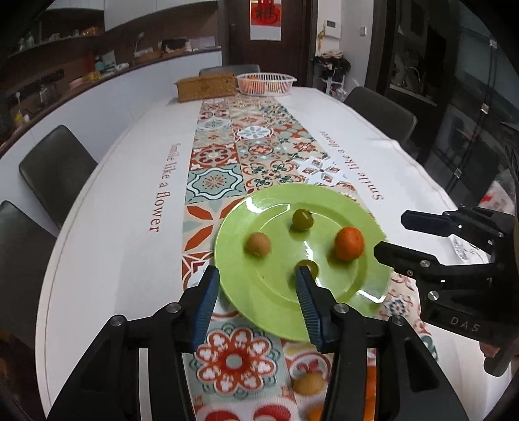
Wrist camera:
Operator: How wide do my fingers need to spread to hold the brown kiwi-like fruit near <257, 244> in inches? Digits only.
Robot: 1.2
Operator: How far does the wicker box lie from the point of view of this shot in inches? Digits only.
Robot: 26.5
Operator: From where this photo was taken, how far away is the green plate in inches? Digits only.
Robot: 7.5
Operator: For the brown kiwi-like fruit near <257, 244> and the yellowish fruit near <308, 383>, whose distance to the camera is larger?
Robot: brown kiwi-like fruit
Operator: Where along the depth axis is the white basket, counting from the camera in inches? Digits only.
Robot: 26.4
